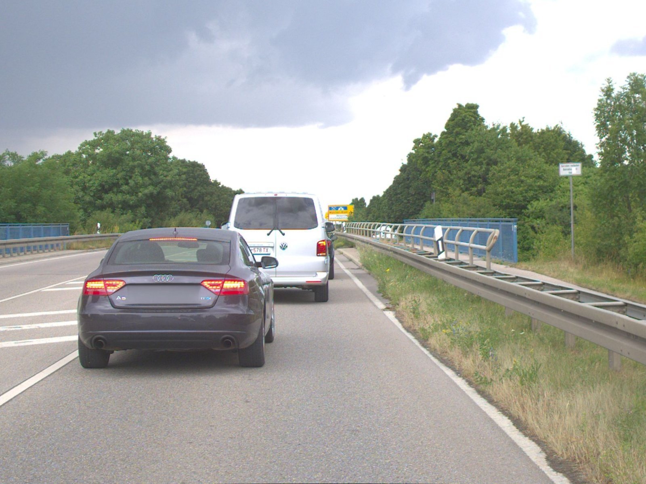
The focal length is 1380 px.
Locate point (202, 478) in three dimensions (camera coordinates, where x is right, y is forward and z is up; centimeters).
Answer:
(-70, 801, -136)

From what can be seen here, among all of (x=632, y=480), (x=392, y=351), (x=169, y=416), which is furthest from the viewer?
(x=392, y=351)

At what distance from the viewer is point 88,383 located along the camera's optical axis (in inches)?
495

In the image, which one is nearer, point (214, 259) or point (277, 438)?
point (277, 438)

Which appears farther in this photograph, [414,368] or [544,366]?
[414,368]

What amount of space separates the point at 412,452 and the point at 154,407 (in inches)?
113

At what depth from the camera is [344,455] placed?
8775 mm

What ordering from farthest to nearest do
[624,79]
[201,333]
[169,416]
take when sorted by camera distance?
[624,79], [201,333], [169,416]

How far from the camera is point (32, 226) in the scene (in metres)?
56.8

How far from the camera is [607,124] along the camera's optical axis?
111 ft

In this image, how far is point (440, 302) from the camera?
1971cm

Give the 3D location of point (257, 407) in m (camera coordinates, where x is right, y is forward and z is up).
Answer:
(-0.52, 11.04, -1.31)

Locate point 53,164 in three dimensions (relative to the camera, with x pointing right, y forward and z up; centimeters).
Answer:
(-1366, 7017, 389)

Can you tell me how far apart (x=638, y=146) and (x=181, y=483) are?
26.4 m

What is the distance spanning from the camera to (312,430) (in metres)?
9.64

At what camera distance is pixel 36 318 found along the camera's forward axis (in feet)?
68.2

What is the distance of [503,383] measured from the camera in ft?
37.6

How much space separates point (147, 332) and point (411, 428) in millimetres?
3711

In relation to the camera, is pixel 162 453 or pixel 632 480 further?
pixel 162 453

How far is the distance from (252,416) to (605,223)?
89.0 ft

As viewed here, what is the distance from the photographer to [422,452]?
8.96 metres

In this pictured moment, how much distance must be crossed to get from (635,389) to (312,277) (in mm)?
13905

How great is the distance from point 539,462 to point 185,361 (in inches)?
222
